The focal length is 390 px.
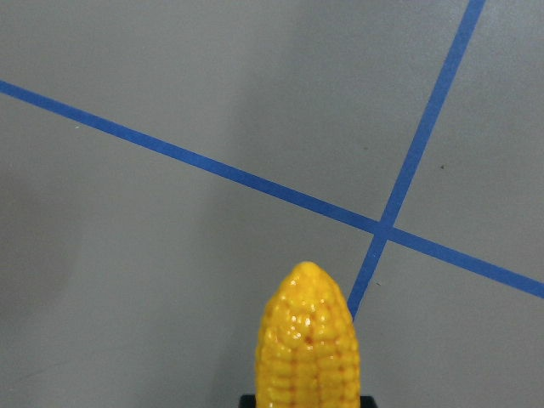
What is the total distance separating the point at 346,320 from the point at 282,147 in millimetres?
172

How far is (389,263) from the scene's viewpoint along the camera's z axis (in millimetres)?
290

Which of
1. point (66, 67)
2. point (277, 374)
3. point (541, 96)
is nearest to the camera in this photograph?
point (277, 374)

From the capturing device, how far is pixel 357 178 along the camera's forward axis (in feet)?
0.951

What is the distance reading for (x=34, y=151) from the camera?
33.8 centimetres

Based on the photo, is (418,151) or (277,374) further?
(418,151)

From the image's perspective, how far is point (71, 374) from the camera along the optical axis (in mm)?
346

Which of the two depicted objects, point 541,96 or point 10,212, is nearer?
point 541,96

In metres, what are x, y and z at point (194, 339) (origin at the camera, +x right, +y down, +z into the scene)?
(-0.064, 0.113, 0.323)

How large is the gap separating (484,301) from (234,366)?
0.645ft

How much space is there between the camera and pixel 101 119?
0.324 meters

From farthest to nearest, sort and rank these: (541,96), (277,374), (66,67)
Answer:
(66,67), (541,96), (277,374)

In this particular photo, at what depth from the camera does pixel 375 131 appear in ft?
0.936

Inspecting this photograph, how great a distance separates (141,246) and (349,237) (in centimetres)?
17.0

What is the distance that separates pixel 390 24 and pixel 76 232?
0.300 m

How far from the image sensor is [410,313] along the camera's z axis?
29.0 cm

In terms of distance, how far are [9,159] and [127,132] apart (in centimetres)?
11.6

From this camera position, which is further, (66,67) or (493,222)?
(66,67)

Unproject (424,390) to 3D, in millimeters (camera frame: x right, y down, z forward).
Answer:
(113, 140, 291)

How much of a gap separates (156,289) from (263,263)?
0.094m

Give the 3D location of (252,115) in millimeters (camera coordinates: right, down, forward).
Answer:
(-15, -67, 301)

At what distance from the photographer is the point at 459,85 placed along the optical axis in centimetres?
27.3

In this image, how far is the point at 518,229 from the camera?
27.2 cm
